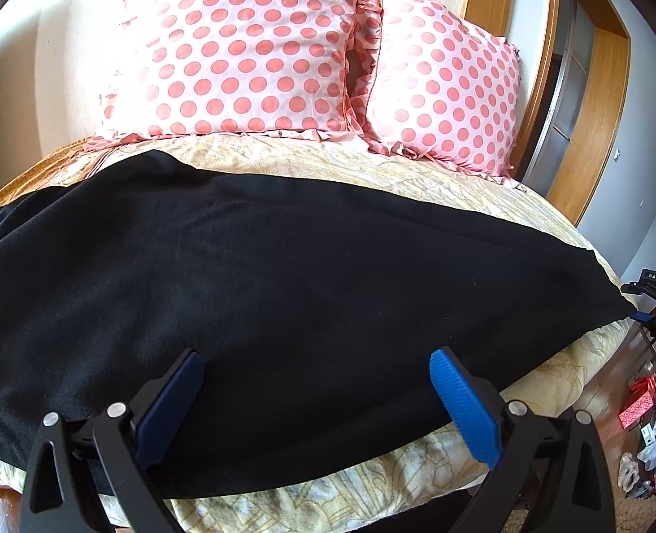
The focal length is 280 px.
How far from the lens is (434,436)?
10.7cm

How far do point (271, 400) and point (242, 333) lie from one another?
0.04m

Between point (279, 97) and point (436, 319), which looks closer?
point (436, 319)

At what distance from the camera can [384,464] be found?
0.09 meters

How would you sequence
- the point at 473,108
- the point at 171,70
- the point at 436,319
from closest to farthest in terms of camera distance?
the point at 436,319 → the point at 171,70 → the point at 473,108

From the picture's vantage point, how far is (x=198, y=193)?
0.20m

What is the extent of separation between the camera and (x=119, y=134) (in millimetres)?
364

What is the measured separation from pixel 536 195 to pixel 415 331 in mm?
713

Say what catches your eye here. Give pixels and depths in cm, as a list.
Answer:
- yellow patterned bed cover [363,489]: 8.3 cm

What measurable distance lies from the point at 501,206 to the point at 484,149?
0.19 m

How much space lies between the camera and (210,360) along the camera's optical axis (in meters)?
0.11

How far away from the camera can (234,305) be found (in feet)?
0.45

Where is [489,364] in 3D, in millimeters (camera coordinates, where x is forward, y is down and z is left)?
(136, 57, -97)

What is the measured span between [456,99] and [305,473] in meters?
0.59

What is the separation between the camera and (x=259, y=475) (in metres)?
0.08

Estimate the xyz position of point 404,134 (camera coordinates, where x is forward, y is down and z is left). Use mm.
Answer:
(468, -251, -147)

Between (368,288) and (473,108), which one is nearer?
(368,288)

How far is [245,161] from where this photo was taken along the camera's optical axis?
1.024ft
